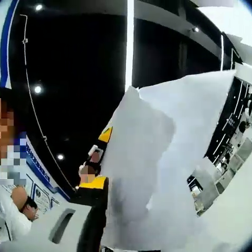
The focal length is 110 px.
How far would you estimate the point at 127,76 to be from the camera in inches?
63.75

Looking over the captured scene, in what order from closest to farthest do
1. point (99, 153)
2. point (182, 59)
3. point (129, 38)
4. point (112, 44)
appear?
point (99, 153), point (129, 38), point (112, 44), point (182, 59)

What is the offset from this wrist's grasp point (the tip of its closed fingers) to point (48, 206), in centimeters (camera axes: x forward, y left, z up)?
(131.0, 164.4, -167.6)

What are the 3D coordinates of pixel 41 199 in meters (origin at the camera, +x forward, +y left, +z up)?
(1.331, 1.645, -1.465)

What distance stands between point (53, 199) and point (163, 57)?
430.8 centimetres

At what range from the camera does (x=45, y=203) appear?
55.20 inches

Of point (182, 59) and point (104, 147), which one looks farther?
point (182, 59)

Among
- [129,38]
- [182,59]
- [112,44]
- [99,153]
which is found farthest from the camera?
[182,59]

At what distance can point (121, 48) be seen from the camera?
66.89 inches

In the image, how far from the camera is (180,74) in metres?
2.368

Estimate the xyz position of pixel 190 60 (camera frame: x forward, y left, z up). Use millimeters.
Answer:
(2184, -1744, 1749)

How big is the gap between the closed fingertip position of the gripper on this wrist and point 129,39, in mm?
1818

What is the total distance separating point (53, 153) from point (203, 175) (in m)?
7.357

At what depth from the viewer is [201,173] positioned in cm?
507.2

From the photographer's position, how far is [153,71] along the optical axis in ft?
7.046

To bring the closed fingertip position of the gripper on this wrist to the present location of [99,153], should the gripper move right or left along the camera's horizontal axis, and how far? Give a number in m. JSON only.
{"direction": "left", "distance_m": 0.070}

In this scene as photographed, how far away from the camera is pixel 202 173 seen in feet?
16.396

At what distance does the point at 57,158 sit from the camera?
2455 millimetres

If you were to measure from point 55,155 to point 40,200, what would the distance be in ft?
4.375

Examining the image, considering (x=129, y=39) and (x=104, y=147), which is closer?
(x=104, y=147)

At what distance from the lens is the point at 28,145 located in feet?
4.915

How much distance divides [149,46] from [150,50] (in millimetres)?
97

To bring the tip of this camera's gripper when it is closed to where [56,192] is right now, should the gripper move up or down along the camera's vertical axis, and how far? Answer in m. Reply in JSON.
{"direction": "down", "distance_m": 1.799}

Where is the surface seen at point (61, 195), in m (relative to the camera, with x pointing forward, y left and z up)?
(2.430, 1.937, -2.129)

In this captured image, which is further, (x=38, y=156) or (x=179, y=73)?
(x=179, y=73)

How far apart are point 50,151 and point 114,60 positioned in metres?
2.569

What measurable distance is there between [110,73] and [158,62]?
110.8 centimetres
